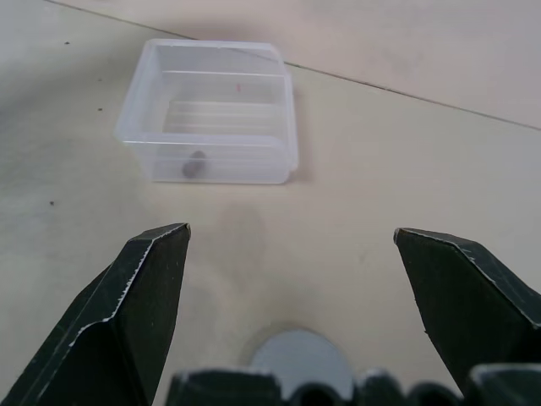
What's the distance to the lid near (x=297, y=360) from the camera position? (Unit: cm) 16.0 centimetres
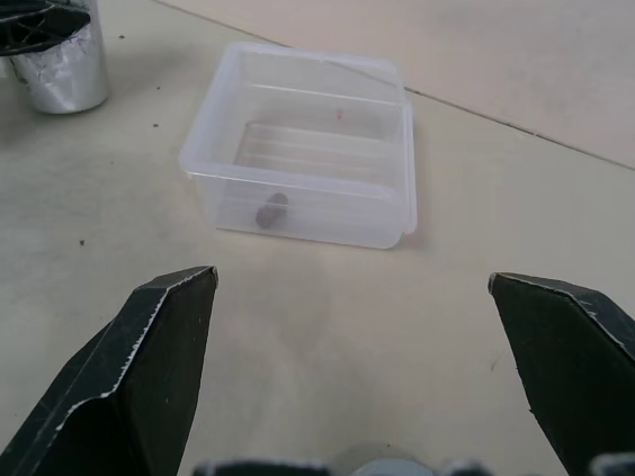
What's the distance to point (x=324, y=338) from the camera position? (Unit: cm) 18.8 centimetres
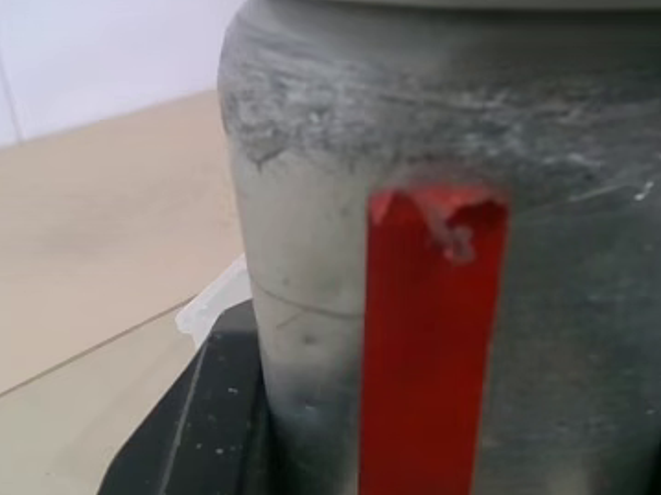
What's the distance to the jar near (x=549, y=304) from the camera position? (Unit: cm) 5.5 centimetres
